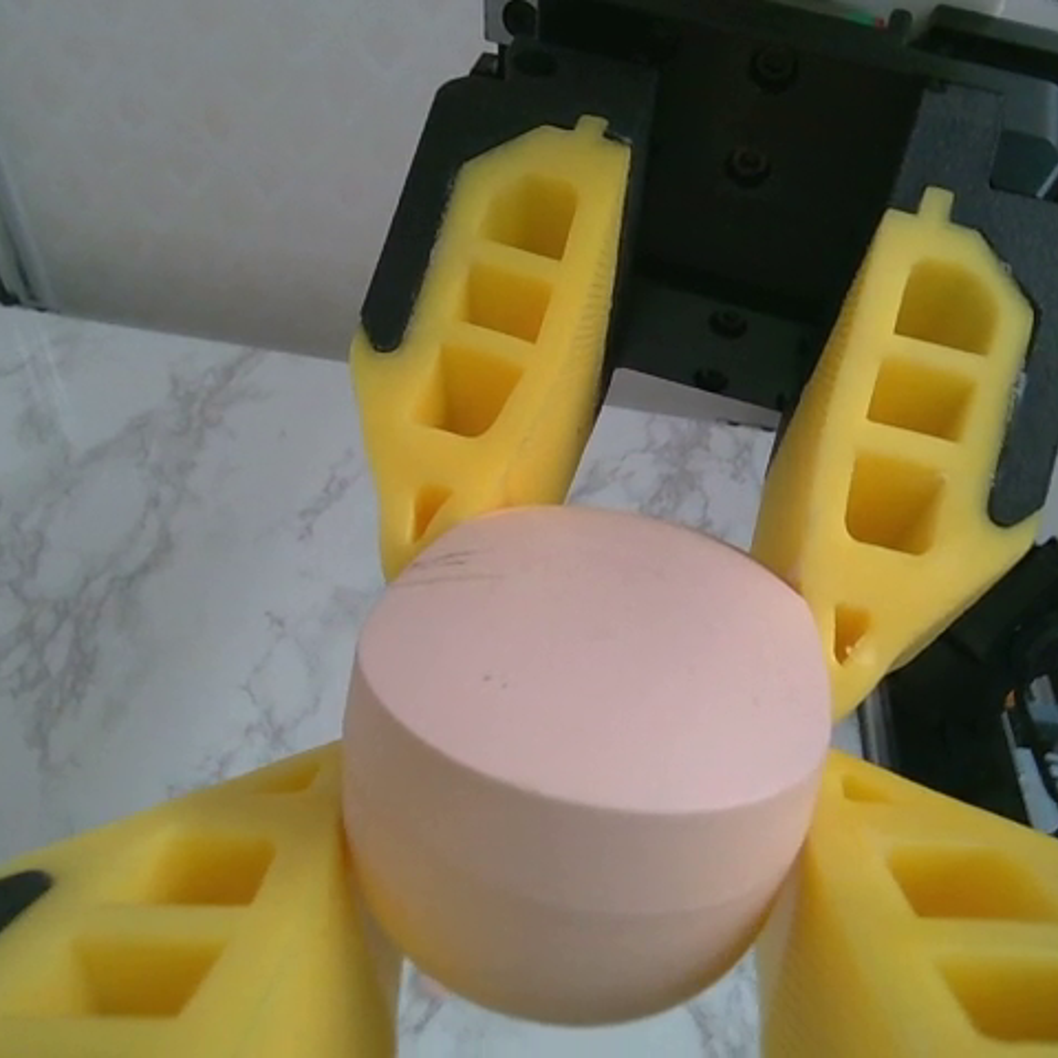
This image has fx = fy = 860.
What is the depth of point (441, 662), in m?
0.068
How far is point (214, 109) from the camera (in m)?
0.650
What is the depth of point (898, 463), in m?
0.095
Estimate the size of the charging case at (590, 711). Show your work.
True span: about 4.8 cm
Edges: (526, 1016), (632, 513)
Span in the image = sqrt((632 - 526)^2 + (1016 - 513)^2) = 514 px
